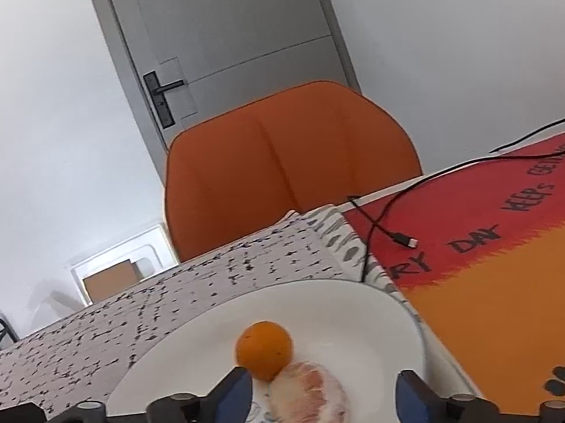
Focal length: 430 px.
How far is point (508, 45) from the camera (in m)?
0.734
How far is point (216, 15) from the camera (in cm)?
141.3
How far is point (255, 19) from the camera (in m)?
1.458
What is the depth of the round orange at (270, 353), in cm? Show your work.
Physical size ≈ 3.5 cm
Endpoints: (243, 332), (285, 366)
Size in pixels = √((285 - 243)² + (366 - 332)²) = 54 px
Depth = focal length × physical size / size in pixels = 430 × 3.5 / 54 = 27.9 cm
